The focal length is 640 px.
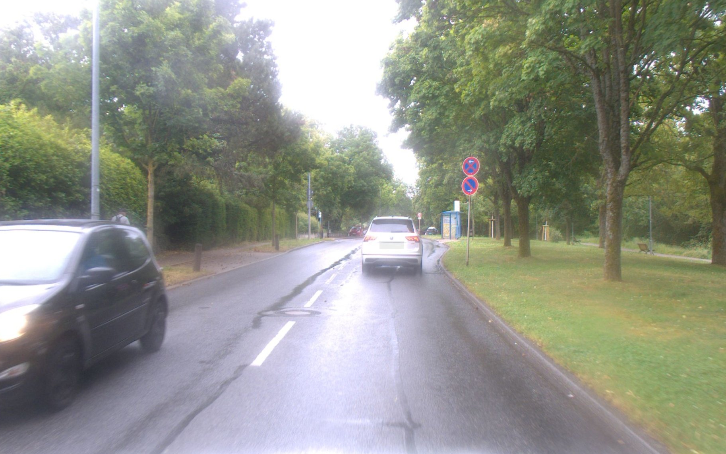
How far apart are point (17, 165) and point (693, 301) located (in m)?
13.3

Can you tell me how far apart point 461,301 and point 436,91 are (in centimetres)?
1090

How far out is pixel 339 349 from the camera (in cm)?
759

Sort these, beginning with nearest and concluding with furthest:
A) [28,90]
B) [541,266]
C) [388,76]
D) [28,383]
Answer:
1. [28,383]
2. [541,266]
3. [388,76]
4. [28,90]

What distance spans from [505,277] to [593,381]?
10.0 m

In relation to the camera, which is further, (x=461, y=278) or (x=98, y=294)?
(x=461, y=278)

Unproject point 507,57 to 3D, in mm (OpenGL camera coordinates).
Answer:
(2558, 2867, -11321)

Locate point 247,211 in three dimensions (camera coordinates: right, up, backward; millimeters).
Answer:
(-6713, 852, -37285)

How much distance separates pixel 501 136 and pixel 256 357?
16.0 meters

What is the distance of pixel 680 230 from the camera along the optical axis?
54300 millimetres

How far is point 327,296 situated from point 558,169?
1155cm

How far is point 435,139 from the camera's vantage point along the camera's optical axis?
25344mm

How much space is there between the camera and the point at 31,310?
214 inches

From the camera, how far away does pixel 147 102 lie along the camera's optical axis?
14.9m

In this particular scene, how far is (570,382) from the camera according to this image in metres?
6.13

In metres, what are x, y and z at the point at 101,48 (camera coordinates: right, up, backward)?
(-5.32, 3.45, -13.06)

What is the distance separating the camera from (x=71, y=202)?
652 inches

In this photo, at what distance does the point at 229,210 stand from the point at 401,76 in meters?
14.1

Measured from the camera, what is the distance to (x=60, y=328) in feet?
17.9

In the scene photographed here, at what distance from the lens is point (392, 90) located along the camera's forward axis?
76.2 feet

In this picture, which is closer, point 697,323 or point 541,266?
point 697,323

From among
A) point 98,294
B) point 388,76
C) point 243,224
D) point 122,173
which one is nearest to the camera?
point 98,294

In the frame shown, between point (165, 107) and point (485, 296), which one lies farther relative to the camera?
point (165, 107)
